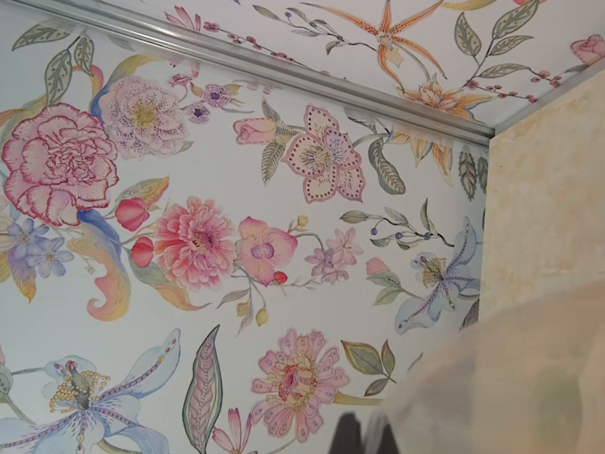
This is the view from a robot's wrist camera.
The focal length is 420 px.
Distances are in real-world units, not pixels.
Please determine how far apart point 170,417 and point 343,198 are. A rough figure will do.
It's about 16 in.

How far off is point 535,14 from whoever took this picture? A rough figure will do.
19 in or so.

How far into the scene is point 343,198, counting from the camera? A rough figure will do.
Around 29 in.

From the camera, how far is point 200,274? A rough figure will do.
About 27 in.

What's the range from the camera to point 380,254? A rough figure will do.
Looks like 29 in.

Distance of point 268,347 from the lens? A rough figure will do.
Estimated at 27 in.

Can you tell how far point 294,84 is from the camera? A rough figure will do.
That's 29 in.

